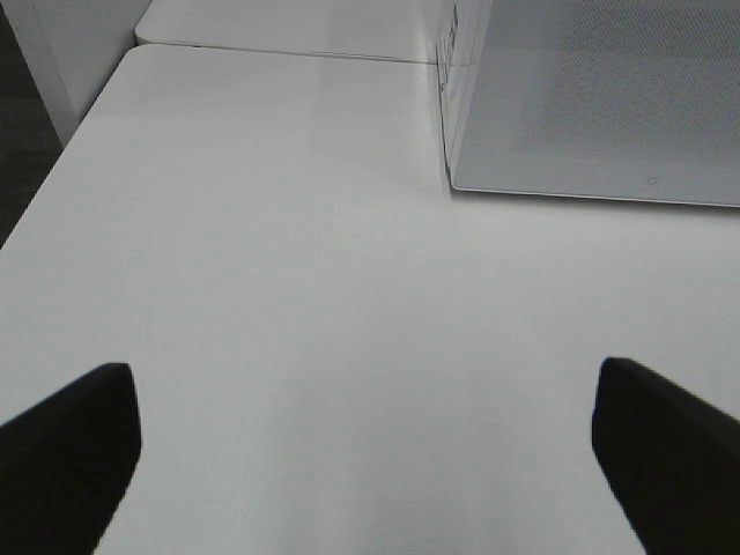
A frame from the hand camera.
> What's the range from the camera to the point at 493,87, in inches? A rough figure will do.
17 in.
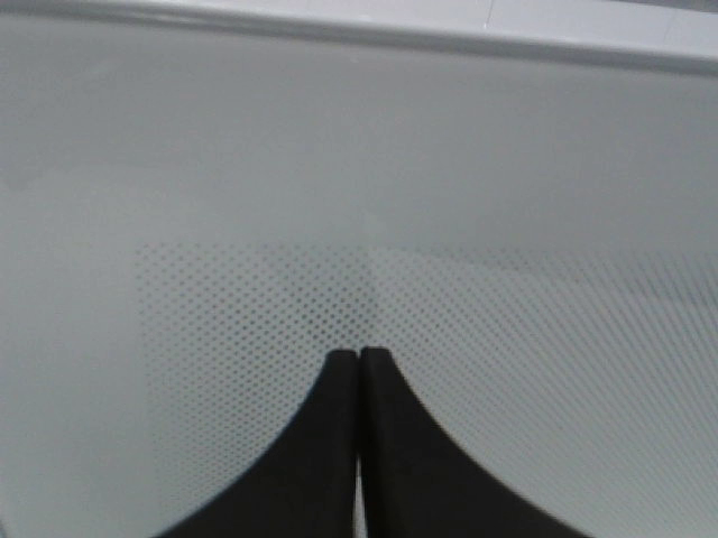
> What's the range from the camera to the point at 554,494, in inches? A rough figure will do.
12 in.
